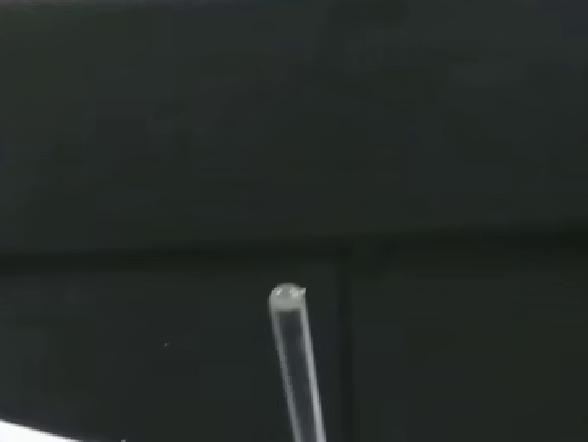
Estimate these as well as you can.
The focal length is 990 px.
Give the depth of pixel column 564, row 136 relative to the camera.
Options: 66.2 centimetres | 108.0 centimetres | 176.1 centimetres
66.2 centimetres

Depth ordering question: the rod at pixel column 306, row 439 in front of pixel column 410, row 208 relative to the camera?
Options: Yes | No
Yes

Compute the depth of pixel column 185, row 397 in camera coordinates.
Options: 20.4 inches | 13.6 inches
20.4 inches

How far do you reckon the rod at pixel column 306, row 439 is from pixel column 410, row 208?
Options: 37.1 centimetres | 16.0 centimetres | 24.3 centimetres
37.1 centimetres

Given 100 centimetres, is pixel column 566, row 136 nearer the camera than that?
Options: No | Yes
Yes

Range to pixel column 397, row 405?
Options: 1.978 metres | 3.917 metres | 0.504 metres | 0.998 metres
0.504 metres

